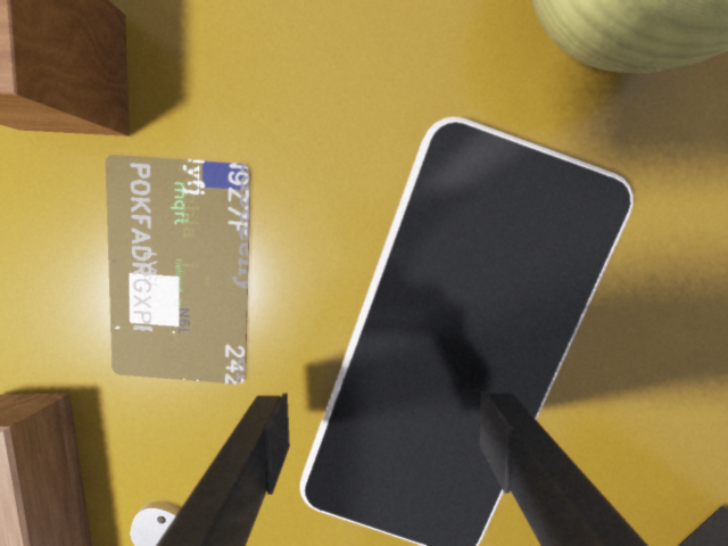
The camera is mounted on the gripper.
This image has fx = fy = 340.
which nearer the block at (64, 67) or the surface at (642, 129) = block at (64, 67)
depth of the phone at (461, 329) (cm) = 12.5
the card at (178, 267) depth value (cm) = 13.1
the surface at (705, 174) z distance from camera (cm) = 12.3
estimated depth of the surface at (220, 38) (cm) = 12.1
the surface at (275, 250) distance from viewpoint (cm) = 13.1
the surface at (44, 410) distance from viewpoint (cm) = 12.9
